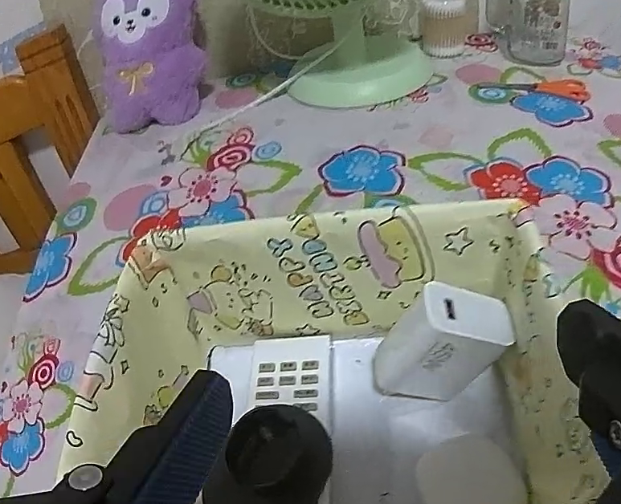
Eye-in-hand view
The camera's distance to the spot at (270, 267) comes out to 0.248 metres.
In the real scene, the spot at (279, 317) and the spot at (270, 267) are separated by 0.036 metres, point to point.
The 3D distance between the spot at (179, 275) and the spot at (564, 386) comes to 0.194 metres.
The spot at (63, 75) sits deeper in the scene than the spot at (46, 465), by 0.298 metres.
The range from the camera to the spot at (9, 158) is 0.636 metres.
